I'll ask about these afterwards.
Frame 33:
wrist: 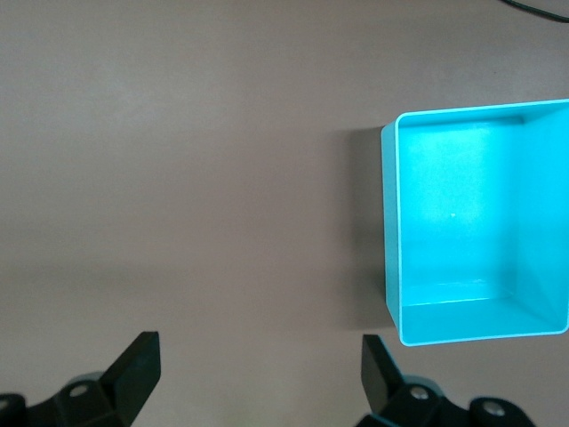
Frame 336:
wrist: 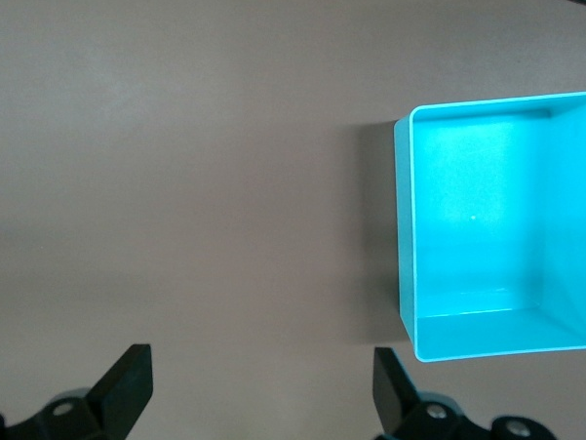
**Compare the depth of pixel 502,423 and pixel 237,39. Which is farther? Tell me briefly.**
pixel 237,39

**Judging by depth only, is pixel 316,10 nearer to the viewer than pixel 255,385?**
yes

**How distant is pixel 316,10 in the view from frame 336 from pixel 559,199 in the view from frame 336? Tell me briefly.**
~423 mm

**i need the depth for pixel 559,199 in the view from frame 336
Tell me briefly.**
Around 521 mm.

